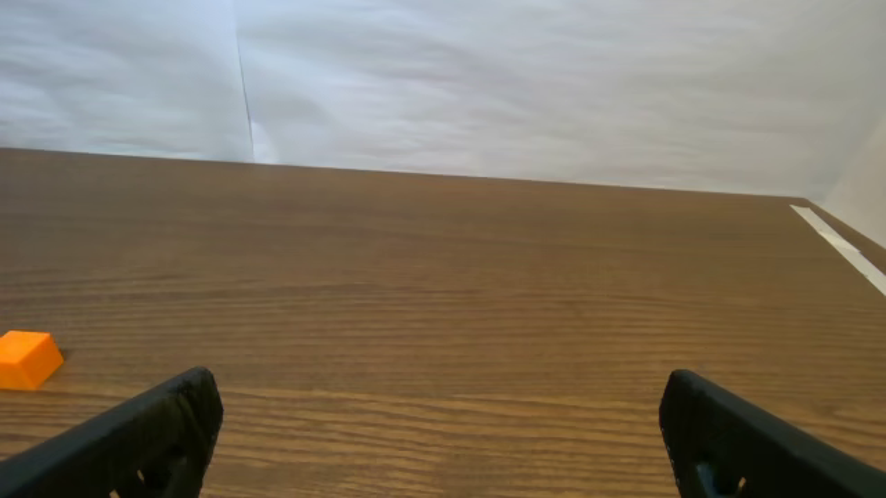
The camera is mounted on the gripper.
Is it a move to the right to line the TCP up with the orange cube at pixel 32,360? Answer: Nope
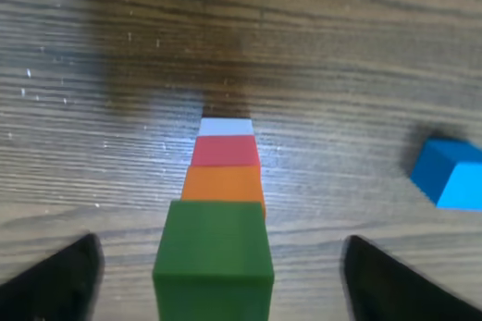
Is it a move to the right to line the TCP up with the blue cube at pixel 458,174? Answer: Yep
